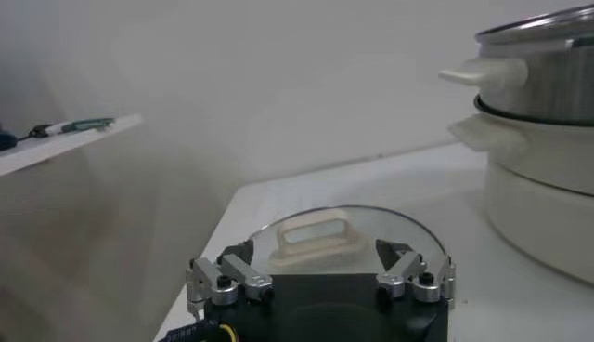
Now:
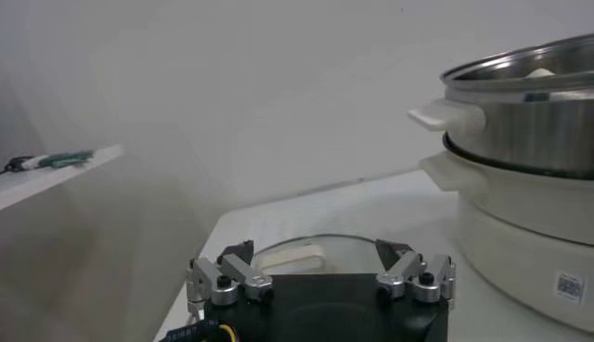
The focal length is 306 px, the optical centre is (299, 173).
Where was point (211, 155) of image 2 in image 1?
[228, 128]
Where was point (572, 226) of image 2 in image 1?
out of view
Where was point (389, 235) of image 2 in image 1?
[412, 208]
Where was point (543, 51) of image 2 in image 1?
[589, 10]
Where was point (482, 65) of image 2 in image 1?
[521, 27]
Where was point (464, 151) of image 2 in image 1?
[499, 111]
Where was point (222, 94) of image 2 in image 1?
[241, 65]
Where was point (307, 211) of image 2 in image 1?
[325, 185]
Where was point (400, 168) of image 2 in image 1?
[420, 145]
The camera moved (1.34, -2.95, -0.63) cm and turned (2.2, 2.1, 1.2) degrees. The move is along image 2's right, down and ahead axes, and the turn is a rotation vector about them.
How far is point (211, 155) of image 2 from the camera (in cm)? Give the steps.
Match in image 1: (228, 128)
Lens distortion: small
Without the rotation = (228, 128) rotated by (-2.2, -2.1, -1.2) degrees = (216, 141)
Parallax in y = 141 - 155 = -14 px
Pixels from centre = 141 - 173 = -32 px
Depth = (focal length × move down - pixels from centre × move ahead) / parallax = (306 × (-2.95) - (-32) × (-0.63)) / (-14) = (-902.7 - 20.16) / (-14) = -922.86 / (-14) = 65.9 cm
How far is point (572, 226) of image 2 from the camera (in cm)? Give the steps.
Match in image 1: out of view, so can't triangulate
Depth by eye ≈ 22.7 cm
